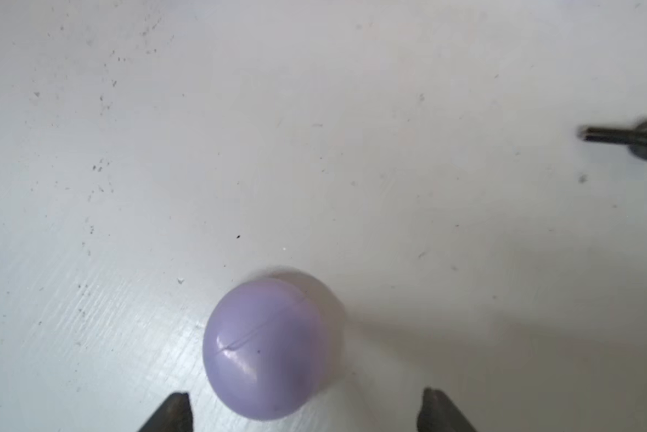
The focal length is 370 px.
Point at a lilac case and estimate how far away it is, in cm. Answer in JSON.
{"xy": [266, 349], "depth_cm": 13.7}
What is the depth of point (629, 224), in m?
0.15
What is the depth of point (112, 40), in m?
0.20
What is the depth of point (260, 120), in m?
0.18
